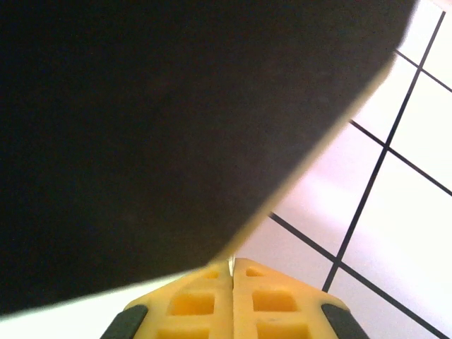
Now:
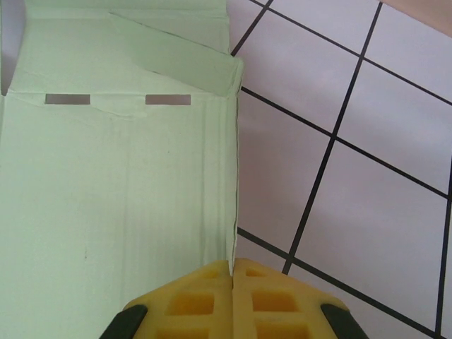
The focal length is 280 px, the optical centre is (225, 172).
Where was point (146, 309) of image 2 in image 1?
on the gripper
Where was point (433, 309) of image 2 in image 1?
out of view
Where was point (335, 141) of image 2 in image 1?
[388, 152]
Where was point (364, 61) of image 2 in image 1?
[421, 73]
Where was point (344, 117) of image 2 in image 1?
[398, 128]
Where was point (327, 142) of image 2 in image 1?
[379, 151]
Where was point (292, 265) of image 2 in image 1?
[339, 269]
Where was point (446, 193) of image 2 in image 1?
out of view
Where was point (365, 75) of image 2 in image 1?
[421, 88]
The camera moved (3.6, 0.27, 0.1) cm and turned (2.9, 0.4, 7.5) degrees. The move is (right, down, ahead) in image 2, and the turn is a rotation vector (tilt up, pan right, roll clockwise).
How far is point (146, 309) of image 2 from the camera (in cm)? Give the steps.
In image 1: it moves with the camera, so can't triangulate
Estimated depth ~ 6.2 cm
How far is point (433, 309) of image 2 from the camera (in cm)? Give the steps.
In image 1: out of view, so can't triangulate
Estimated depth ~ 17.3 cm
